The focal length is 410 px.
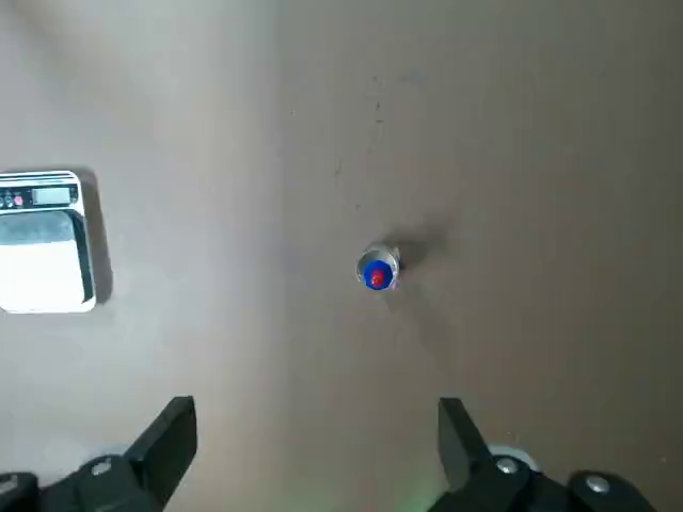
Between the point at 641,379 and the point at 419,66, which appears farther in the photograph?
the point at 641,379

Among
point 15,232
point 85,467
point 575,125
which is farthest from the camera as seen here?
point 15,232

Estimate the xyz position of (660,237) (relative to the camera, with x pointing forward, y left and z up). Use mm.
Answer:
(556, -431, 28)

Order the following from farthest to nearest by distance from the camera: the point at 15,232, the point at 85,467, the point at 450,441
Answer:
the point at 15,232 > the point at 450,441 > the point at 85,467

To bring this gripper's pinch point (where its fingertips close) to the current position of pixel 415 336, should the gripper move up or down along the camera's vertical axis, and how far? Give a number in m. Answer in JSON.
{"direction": "down", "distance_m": 0.059}

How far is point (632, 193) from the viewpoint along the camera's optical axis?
1.804ft

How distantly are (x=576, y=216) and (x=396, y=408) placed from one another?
37.4 cm

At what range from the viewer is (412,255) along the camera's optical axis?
1.905 feet

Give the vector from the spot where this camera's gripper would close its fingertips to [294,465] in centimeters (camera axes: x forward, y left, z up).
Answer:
(48.6, 6.8, -27.0)

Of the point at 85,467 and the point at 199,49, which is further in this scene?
the point at 199,49

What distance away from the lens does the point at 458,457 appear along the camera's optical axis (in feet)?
0.364

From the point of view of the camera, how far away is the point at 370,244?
58.2cm

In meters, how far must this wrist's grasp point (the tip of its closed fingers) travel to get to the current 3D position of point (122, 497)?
0.082

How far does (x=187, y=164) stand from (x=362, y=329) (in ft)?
1.121

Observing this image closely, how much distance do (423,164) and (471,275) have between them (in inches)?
6.64

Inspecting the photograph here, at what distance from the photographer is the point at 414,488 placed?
0.635 m

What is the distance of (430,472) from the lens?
24.79 inches

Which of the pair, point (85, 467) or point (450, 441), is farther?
point (450, 441)

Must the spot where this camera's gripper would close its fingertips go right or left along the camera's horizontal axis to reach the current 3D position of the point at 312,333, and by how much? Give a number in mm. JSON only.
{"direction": "left", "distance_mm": 37}

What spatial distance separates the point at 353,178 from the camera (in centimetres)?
56.9

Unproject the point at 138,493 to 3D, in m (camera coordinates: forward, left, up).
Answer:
(0.083, 0.041, -0.048)

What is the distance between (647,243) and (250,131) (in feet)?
1.852

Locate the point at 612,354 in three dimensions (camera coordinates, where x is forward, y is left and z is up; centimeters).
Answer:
(58.5, -38.5, -13.9)

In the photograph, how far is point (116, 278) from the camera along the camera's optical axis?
0.612 m

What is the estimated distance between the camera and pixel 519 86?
1.766ft

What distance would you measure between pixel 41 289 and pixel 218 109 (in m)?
0.364

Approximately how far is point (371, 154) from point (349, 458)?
1.499 feet
